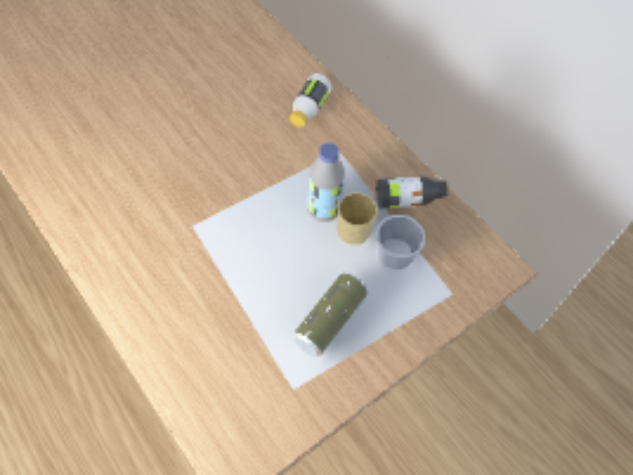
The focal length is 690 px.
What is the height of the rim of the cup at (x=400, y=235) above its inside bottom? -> 2.2 in
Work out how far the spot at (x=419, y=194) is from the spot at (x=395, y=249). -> 3.9 in
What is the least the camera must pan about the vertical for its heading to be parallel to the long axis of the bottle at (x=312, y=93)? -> 21°
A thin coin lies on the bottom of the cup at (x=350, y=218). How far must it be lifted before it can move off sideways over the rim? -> 2.7 in
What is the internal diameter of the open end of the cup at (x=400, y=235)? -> 2.8 in
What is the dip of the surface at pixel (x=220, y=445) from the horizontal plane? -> 0°
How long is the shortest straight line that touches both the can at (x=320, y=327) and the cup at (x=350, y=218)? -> 2.7 in
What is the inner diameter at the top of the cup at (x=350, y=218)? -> 2.3 in
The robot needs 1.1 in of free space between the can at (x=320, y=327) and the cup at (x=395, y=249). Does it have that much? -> Yep
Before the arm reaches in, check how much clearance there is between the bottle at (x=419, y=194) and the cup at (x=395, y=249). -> 1.7 in
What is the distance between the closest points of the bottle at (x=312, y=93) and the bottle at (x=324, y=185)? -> 5.6 in
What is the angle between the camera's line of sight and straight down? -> 29°
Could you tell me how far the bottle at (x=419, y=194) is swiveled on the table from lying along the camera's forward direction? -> 79°
